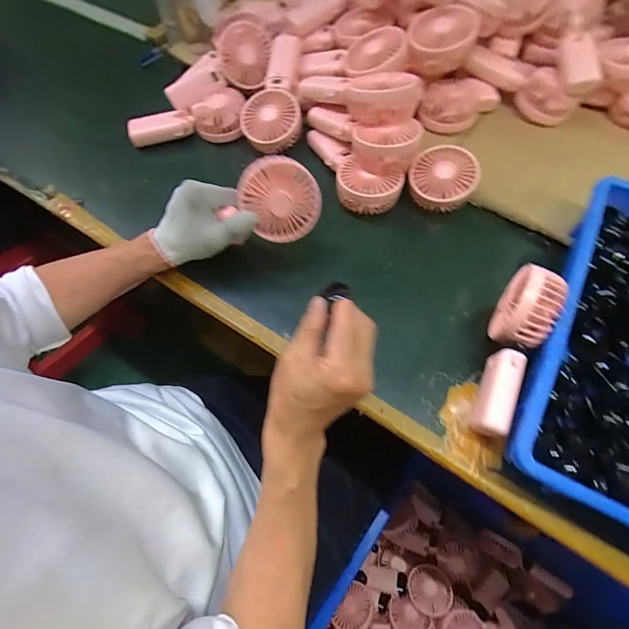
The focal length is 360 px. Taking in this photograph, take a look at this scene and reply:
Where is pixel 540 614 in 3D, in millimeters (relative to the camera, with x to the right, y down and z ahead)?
(464, 614, 738)

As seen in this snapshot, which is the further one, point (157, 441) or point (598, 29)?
point (598, 29)

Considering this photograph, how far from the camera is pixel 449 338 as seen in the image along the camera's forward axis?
17.74 inches

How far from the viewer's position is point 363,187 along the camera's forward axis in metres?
0.50

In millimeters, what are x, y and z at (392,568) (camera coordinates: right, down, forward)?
(173, 559, 794)

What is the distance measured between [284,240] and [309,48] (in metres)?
0.41

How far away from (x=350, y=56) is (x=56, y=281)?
493 mm

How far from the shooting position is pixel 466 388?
0.40 meters

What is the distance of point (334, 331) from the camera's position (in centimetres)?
27.5

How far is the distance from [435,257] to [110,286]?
0.41 meters

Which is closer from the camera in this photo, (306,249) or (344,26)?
(306,249)

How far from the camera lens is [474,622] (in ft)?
2.33

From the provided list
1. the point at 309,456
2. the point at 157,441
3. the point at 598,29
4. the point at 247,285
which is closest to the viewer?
the point at 309,456

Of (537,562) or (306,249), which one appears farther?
(537,562)

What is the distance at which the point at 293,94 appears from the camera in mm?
571

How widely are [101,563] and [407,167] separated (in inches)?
20.74

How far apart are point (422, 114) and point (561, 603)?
3.175 ft

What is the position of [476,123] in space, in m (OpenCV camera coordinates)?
(0.264, -0.311, 0.586)

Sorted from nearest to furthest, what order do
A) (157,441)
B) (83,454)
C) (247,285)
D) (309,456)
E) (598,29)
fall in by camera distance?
(83,454), (309,456), (157,441), (247,285), (598,29)

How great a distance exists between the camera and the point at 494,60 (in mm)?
575

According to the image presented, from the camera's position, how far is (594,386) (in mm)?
385

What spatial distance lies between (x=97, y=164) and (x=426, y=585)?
1.10m

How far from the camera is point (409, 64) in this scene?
518 millimetres
